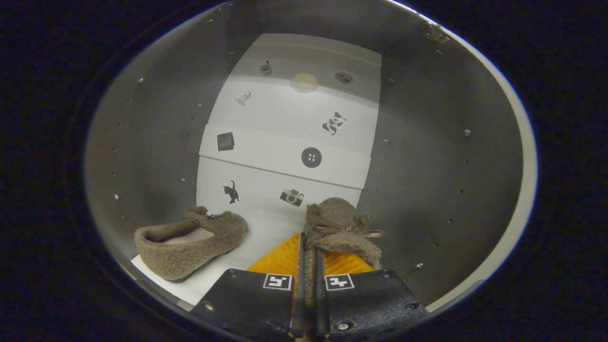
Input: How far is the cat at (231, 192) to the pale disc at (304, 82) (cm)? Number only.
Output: 30.1
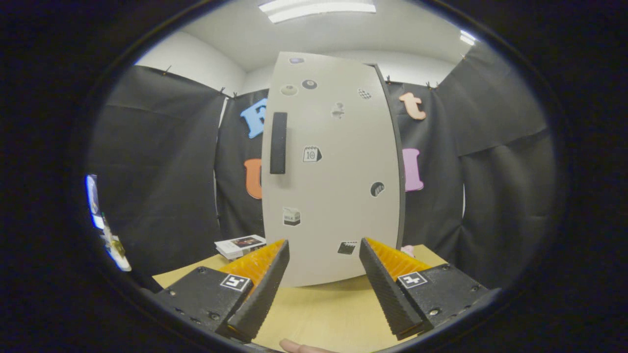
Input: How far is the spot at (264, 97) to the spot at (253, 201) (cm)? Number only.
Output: 92.1
